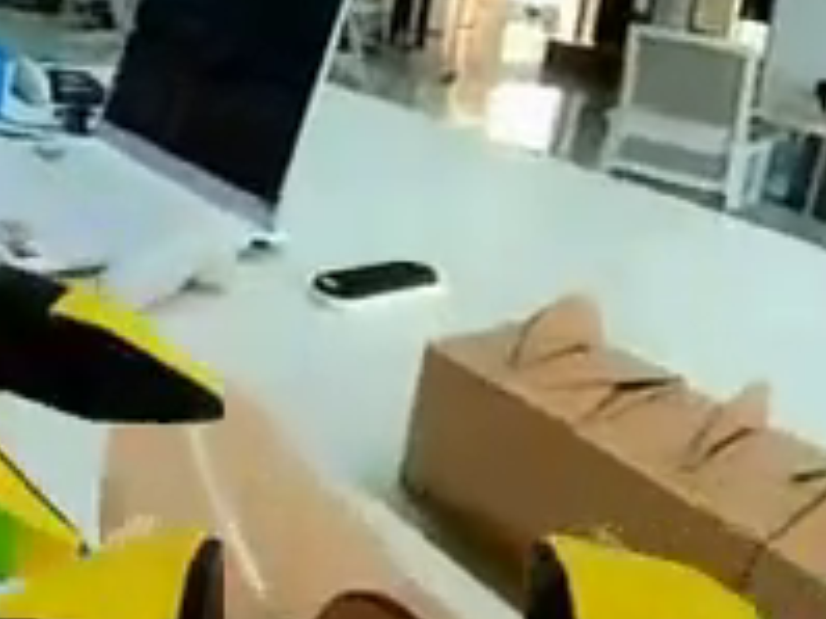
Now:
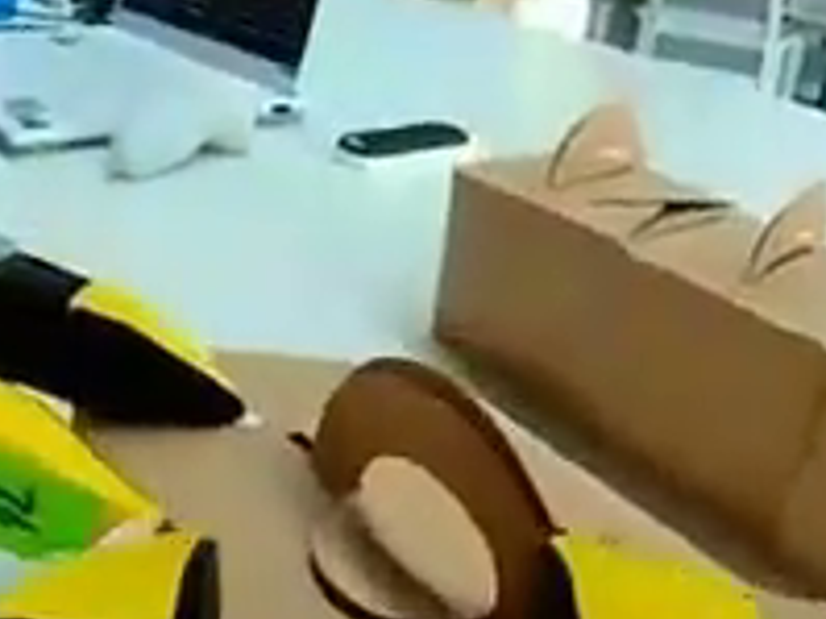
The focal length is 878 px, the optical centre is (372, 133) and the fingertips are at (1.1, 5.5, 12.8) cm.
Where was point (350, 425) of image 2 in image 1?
out of view
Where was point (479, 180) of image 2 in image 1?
[447, 357]
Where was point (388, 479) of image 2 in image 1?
out of view
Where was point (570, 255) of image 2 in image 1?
[526, 434]
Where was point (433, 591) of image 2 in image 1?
out of view
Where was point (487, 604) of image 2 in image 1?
out of view
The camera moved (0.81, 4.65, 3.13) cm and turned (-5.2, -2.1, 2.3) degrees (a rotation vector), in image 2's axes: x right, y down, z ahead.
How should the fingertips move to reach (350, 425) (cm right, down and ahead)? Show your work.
In image 1: out of view, so can't triangulate
Depth by eye ≈ 16.3 cm
Right of the camera ≈ -0.4 cm
Down from the camera ≈ 5.6 cm
From the fingertips = (right, down, depth) − fingertips = (-0.4, 5.6, 16.3) − (1.1, 5.5, 12.8) = (-1.5, 0.1, 3.5) cm
Would the fingertips close on that exact spot? no
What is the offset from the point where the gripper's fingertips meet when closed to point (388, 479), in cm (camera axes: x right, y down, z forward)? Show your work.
In image 1: out of view, so can't triangulate
Depth by eye ≈ 16.9 cm
Right of the camera ≈ 0.3 cm
Down from the camera ≈ 7.1 cm
From the fingertips = (right, down, depth) − fingertips = (0.3, 7.1, 16.9) − (1.1, 5.5, 12.8) = (-0.8, 1.6, 4.1) cm
Would the fingertips close on that exact spot? no
